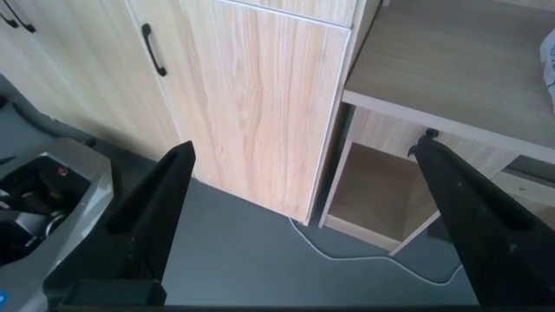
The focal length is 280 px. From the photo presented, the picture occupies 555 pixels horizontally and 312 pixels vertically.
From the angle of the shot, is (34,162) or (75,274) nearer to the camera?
(75,274)

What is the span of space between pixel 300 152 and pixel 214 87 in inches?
9.89

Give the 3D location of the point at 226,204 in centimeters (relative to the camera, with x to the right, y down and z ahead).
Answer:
(-20.7, 15.2, 114.5)

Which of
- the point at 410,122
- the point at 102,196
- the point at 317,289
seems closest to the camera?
the point at 410,122

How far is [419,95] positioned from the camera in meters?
0.506

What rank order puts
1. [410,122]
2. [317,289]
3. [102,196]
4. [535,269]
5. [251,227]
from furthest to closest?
[251,227], [317,289], [102,196], [410,122], [535,269]

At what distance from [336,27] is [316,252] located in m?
0.815

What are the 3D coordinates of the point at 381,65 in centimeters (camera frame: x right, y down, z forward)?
(20.0, -19.7, 55.0)

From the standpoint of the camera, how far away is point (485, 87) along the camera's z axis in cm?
52.4

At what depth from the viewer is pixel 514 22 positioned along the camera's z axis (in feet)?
2.151

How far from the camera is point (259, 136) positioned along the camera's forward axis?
0.713m

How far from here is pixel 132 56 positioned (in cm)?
65.9

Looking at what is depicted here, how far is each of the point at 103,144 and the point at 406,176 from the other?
4.237 ft

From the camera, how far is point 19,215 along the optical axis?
839 mm

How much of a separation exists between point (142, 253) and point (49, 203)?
1102mm

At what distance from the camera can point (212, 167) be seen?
0.944 m

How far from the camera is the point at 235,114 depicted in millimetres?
683

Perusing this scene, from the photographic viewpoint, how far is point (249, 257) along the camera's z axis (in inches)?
40.53

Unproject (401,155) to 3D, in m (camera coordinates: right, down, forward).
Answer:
(0.257, -0.025, 0.602)

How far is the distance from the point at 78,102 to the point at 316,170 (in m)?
0.844

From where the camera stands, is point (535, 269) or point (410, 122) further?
point (410, 122)

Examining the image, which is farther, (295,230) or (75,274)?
(295,230)
